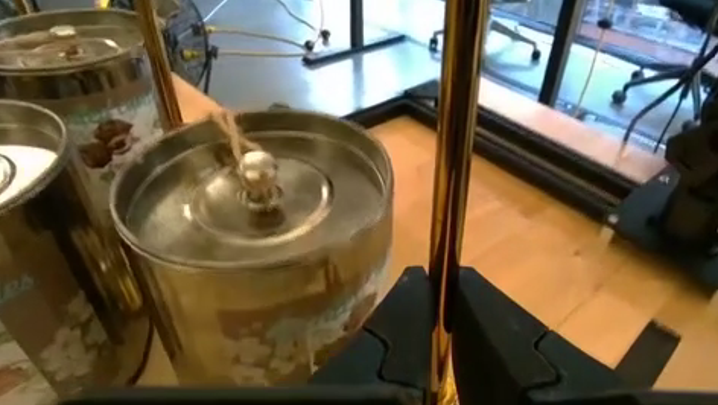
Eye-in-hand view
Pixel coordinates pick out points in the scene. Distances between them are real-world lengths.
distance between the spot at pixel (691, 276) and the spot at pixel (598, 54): 2.88 metres.
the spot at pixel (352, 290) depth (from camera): 0.13 metres.
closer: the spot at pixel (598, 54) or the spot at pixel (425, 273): The spot at pixel (425, 273).
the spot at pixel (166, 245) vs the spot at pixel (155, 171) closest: The spot at pixel (166, 245).
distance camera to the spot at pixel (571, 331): 0.38 metres.
